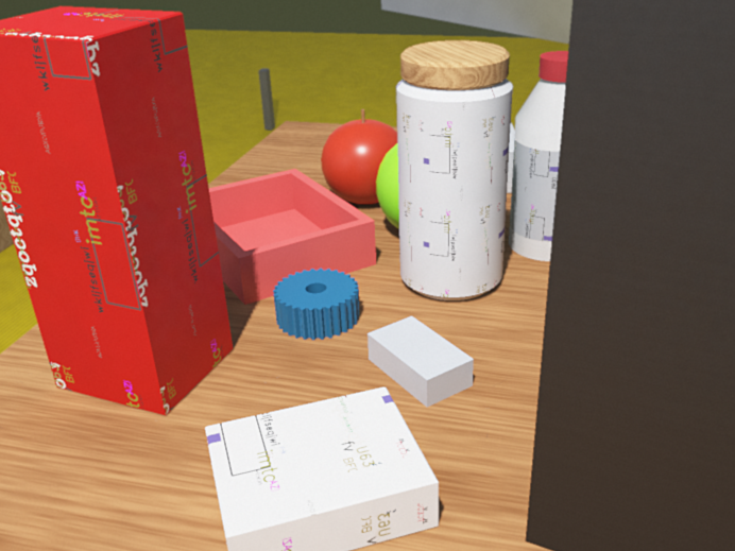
Please report the distance between the lens and the jar near <453, 167>. I need it in cm. -> The camera is 43.7 centimeters from the jar near <453, 167>.
Estimate the camera's range to point <4, 242>. I need it in cm. -> Somewhere near 228.1 centimeters.
From the jar near <453, 167>, how far is point <284, 173>, in cm? -> Close to 20.4 centimeters.
i need the depth for the tray near <281, 219>
I need it in cm. -> The depth is 60.1 centimeters.
I'm checking: the box near <105, 195> further than 50 centimeters from the camera? True or false? -> false
Is the block near <421, 360> or point <710, 541> the nearer one? -> point <710, 541>
Estimate how far from the lens point <284, 173> is. I need it in cm. -> Depth: 60.4 centimeters.
